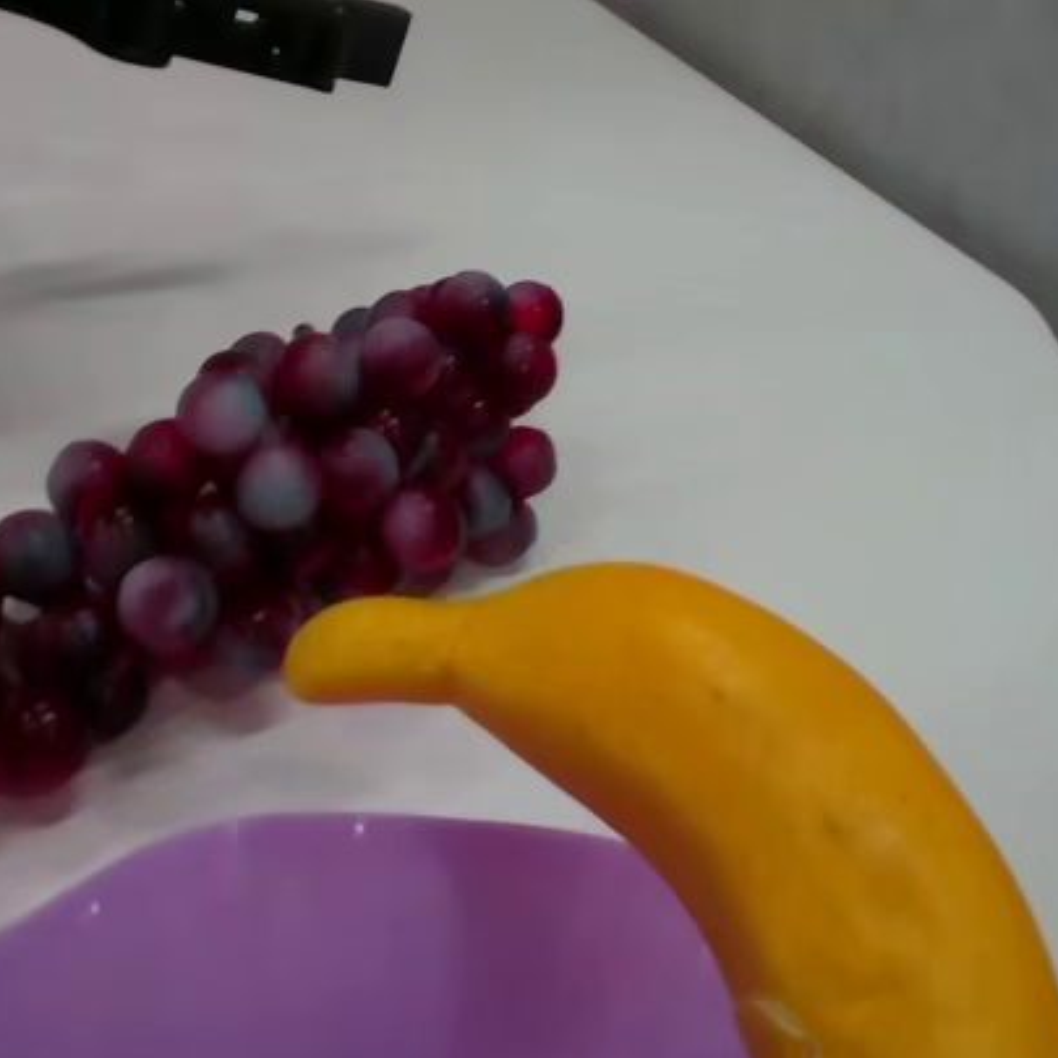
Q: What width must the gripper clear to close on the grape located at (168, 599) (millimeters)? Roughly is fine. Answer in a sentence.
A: My estimate is 19 mm.
